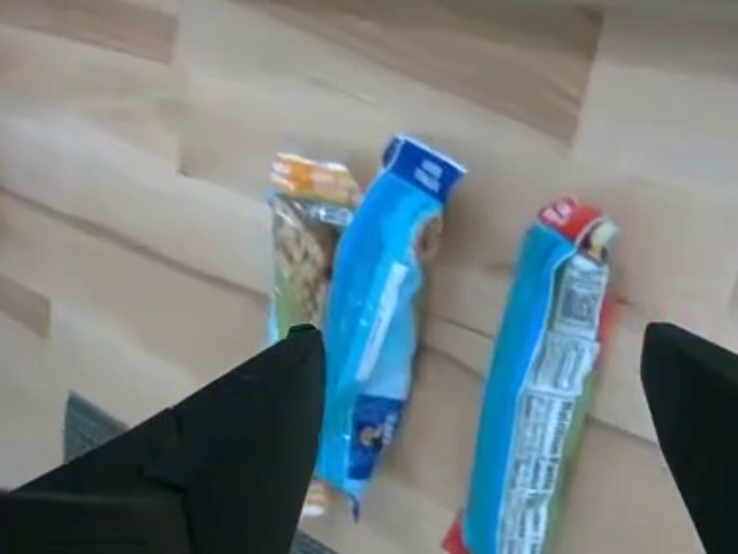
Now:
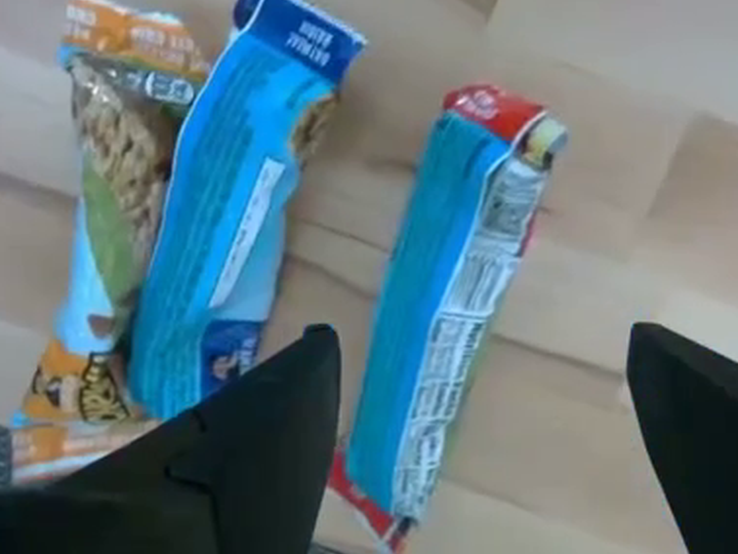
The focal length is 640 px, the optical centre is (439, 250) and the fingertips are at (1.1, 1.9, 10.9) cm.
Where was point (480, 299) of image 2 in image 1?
[567, 380]
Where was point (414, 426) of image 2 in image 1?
[515, 497]
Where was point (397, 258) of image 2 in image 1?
[497, 343]
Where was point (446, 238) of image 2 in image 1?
[529, 324]
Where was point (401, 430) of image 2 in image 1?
[501, 499]
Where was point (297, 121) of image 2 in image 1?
[417, 233]
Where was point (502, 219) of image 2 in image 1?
[575, 307]
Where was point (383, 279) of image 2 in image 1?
[488, 362]
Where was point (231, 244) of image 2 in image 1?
[370, 330]
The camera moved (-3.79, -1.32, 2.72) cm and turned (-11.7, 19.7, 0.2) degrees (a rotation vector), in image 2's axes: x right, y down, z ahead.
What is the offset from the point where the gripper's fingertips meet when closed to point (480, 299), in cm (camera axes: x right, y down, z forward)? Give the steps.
Same point in image 1: (567, 380)
Lens distortion: small
Corrected for the turn = (567, 380) rotated by (11.7, -19.7, -0.2) degrees = (344, 246)
Shift in x = 344 - 480 = -136 px
Pixels from centre = 344 - 439 = -95 px
Depth = (focal length * move right - pixels from centre * move ahead) / shift = (640 * (-3.79) - (-95) * 2.72) / (-136) = (-2425.6 - (-258.4)) / (-136) = -2167.2 / (-136) = 15.9 cm
Right of the camera = (x - centre x) * depth / focal length = (480 - 439) * 15.9 / 640 = 1.0 cm
Down from the camera = (y - centre y) * depth / focal length = (299 - 250) * 15.9 / 640 = 1.2 cm
Offset = (right, down, depth) - fingertips = (1.0, 1.2, 15.9) - (1.1, 1.9, 10.9) = (-0.1, -0.7, 5.0) cm
If I closed now, would that point be between the fingertips? no
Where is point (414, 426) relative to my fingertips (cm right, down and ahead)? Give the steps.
Same point in image 1: (515, 497)
Lens distortion: small
Corrected for the turn = (515, 497) rotated by (11.7, -19.7, -0.2) degrees = (294, 358)
Shift in x = 294 - 414 = -120 px
Pixels from centre = 294 - 439 = -145 px
Depth = (focal length * move right - pixels from centre * move ahead) / shift = (640 * (-3.79) - (-145) * 2.72) / (-120) = (-2425.6 - (-394.4)) / (-120) = -2031.2 / (-120) = 16.9 cm
Right of the camera = (x - centre x) * depth / focal length = (414 - 439) * 16.9 / 640 = -0.7 cm
Down from the camera = (y - centre y) * depth / focal length = (426 - 250) * 16.9 / 640 = 4.6 cm
Offset = (right, down, depth) - fingertips = (-0.7, 4.6, 16.9) - (1.1, 1.9, 10.9) = (-1.8, 2.7, 6.0) cm
If I closed now, would that point be between the fingertips? no
